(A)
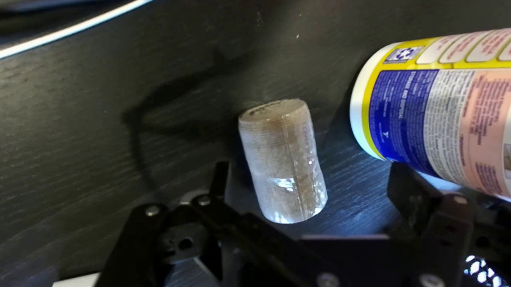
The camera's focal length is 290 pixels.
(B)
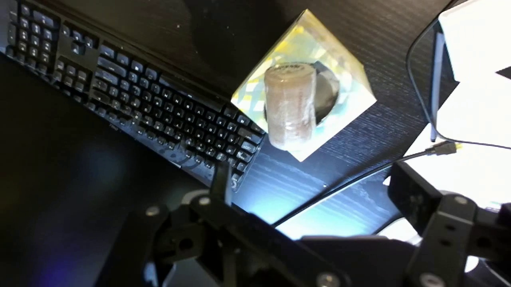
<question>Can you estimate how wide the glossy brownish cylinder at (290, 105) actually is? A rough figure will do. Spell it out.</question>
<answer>Five centimetres</answer>
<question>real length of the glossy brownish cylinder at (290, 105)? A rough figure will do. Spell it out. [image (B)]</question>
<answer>Nine centimetres</answer>
